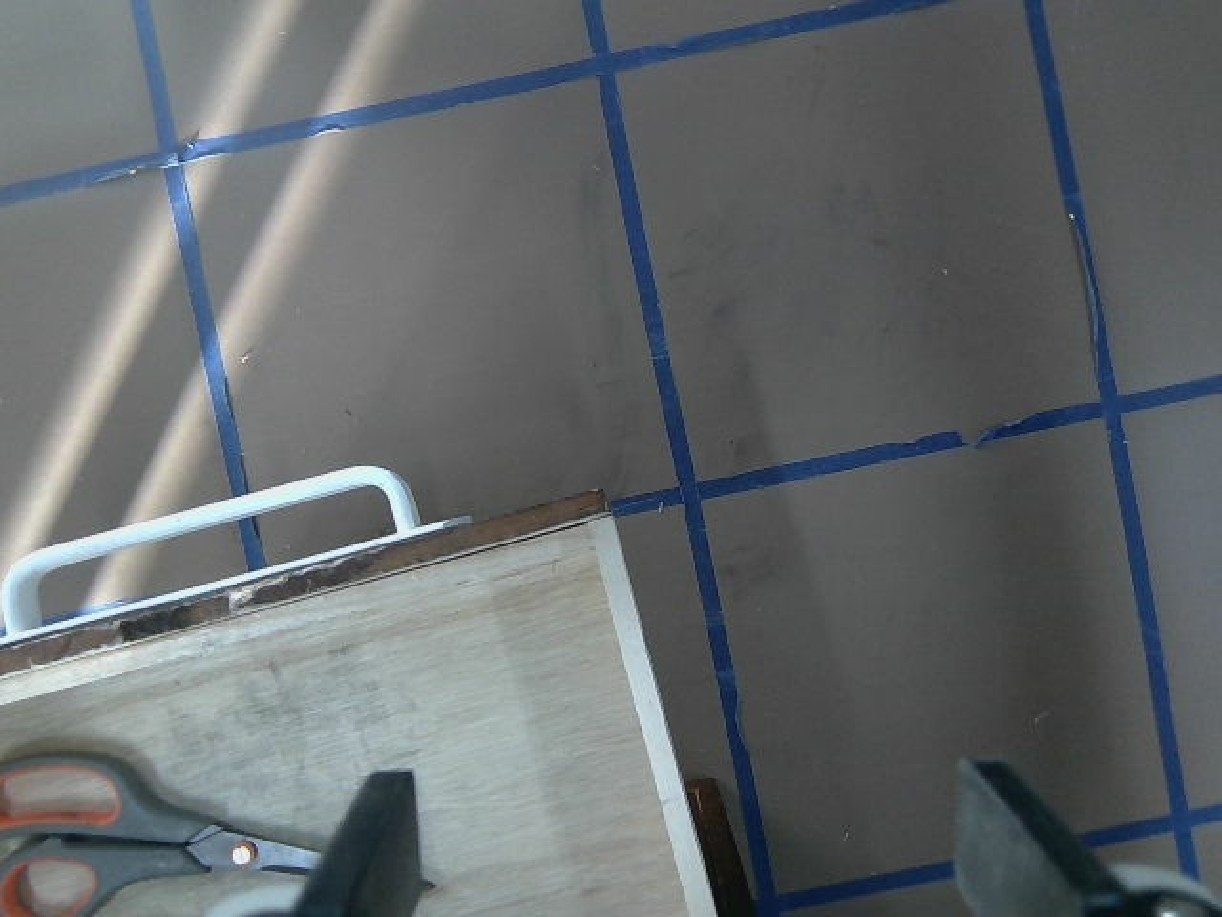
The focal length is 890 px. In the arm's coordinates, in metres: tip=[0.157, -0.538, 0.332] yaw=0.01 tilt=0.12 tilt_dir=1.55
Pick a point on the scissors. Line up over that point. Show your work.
Scissors: pixel (104, 831)
Where the gripper would land: (641, 579)
Offset right in the image ≈ -0.229 m
Offset up in the image ≈ -0.086 m
Image right, in the arm's axes = (cos(yaw), sin(yaw)) = (cos(0.01), sin(0.01)) = (1.000, 0.010)
Image up, in the arm's axes = (-sin(yaw), cos(yaw)) = (-0.010, 1.000)
Move = offset right * image right + offset up * image up = -0.229 * (1.000, 0.010) + (-0.086) * (-0.010, 1.000) = (-0.228, -0.088) m
New position = tip + move = (0.157, -0.538) + (-0.228, -0.088) = (-0.071, -0.626) m
Length of the move = sqrt((-0.228)^2 + (-0.088)^2) = 0.244 m
Lined up before moving (within 0.02 m)? 0.244 >= 0.02, so no
